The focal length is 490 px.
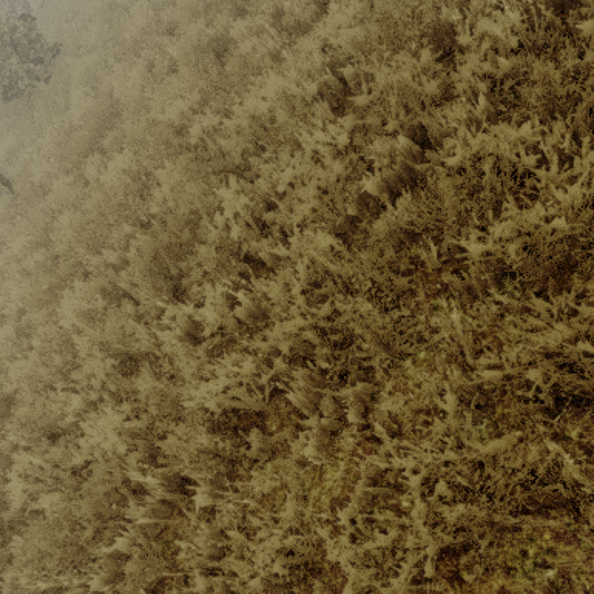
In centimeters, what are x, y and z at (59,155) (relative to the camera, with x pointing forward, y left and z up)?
(820, 405, 238)

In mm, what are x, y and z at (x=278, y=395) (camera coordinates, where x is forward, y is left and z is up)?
(3801, 157, -779)

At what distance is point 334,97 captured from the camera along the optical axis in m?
5.28

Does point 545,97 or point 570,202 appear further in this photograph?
point 545,97

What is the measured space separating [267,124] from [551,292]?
3.17 metres

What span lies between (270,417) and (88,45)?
37.0ft

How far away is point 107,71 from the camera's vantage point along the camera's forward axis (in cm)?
962

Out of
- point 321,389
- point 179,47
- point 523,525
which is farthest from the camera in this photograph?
point 179,47

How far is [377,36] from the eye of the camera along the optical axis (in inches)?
177

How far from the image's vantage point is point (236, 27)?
678 centimetres

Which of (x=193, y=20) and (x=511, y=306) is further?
(x=193, y=20)

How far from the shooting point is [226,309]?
4240 mm

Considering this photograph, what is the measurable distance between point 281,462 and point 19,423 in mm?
3479

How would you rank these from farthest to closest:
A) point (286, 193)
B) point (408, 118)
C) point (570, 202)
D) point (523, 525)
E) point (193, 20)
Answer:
point (193, 20)
point (286, 193)
point (408, 118)
point (570, 202)
point (523, 525)

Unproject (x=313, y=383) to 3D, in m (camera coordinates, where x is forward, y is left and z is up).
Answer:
(3.44, -0.11, -0.61)

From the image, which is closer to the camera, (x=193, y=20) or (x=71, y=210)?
(x=71, y=210)

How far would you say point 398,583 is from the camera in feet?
8.05

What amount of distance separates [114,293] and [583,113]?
452cm

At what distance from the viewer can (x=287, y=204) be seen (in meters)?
4.57

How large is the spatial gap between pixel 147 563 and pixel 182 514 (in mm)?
445

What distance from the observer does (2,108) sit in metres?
13.7

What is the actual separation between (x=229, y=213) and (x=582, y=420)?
9.87 feet

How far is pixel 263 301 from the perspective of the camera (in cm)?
420
